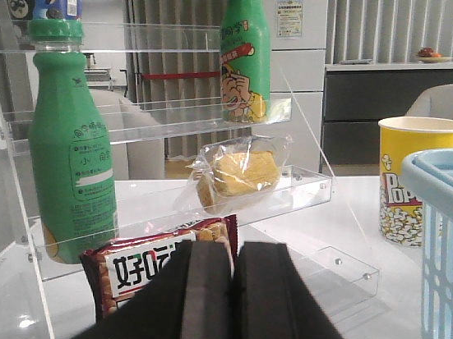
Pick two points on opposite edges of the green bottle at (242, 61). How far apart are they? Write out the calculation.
Real size ≈ 6.1 cm
Endpoints: (220, 61), (269, 61)
Size in the image = 269 − 220 = 49 px
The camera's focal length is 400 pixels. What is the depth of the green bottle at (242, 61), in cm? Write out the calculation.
Distance from the camera = focal length × real size ÷ size in the image = 400 × 6.1 ÷ 49 = 49.8 cm
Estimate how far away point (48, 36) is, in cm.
31.4
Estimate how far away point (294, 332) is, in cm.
7.7
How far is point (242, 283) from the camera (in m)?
0.092
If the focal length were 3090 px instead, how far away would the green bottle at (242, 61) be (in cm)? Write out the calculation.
Distance from the camera = focal length × real size ÷ size in the image = 3090 × 6.1 ÷ 49 = 384.7 cm
